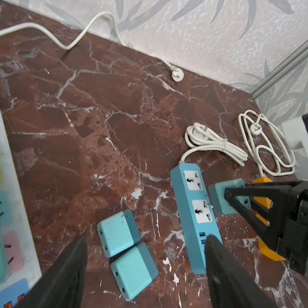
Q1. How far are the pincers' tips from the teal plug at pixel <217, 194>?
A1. The separation between the fingertips and the teal plug at pixel <217, 194> measures 0.21 m.

